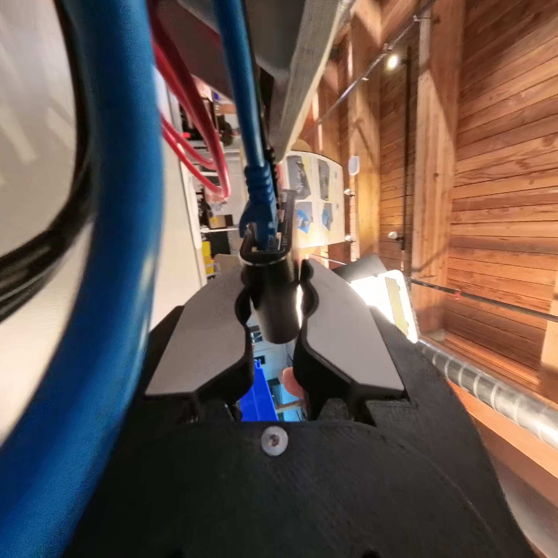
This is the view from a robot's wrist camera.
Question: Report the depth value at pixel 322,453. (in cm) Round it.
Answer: 5 centimeters

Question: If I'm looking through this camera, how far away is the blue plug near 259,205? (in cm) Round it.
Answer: 8 centimeters

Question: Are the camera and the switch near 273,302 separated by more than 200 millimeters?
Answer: no

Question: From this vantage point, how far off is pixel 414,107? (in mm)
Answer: 2893 millimeters

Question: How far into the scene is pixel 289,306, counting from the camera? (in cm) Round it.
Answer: 11 centimeters

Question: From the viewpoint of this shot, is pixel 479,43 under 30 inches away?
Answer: no

